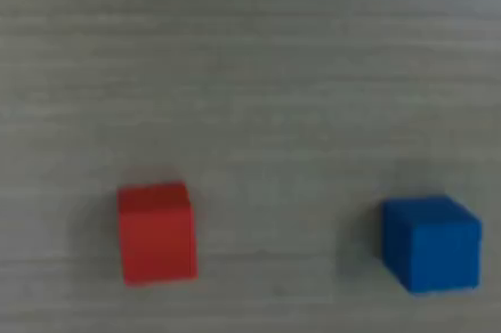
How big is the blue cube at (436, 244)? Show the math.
True span ≈ 3.3 cm
Edge pixels: (382, 244), (479, 244)
Span in pixels = 479 - 382 = 97 px
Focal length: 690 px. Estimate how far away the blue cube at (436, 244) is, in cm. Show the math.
Depth = focal length × true span / span in pixels = 690 × 3.3 / 97 = 23.5 cm
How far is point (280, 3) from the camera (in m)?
0.244
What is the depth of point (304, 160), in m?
0.257
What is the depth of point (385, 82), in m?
0.254
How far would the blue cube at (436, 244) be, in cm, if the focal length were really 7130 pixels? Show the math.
Depth = focal length × true span / span in pixels = 7130 × 3.3 / 97 = 242.6 cm
